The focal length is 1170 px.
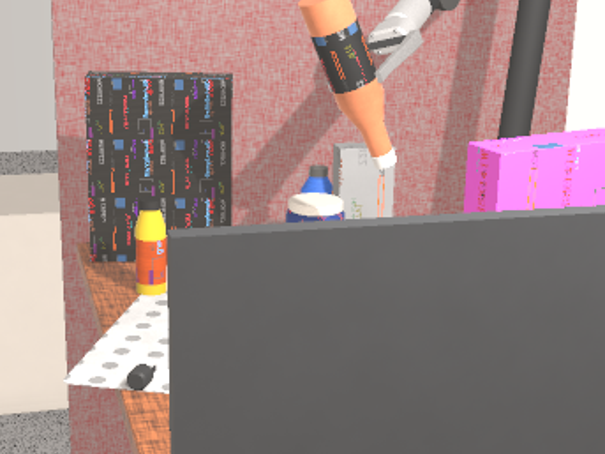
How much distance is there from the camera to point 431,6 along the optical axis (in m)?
1.618

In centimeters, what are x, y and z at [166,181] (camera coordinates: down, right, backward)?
(-6.7, -20.0, -172.7)

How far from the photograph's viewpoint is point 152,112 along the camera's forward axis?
1.696 meters

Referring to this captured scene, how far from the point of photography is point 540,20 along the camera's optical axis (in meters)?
1.732

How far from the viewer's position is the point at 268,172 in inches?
82.61

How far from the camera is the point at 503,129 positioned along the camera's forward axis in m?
1.768

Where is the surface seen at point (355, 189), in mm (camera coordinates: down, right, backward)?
(-57, 81, -1792)

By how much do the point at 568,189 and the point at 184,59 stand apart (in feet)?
3.119

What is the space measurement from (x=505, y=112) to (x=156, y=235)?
1.846ft

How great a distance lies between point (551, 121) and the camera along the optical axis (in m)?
2.219

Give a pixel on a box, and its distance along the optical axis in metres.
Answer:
[156, 154], 1.715 metres

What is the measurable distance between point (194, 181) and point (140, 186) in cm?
8.0

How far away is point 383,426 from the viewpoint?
91.8 cm

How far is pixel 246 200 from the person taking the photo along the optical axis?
6.896 feet

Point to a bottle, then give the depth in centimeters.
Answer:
[348, 68], 140.8 centimeters

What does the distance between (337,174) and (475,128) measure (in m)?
0.486
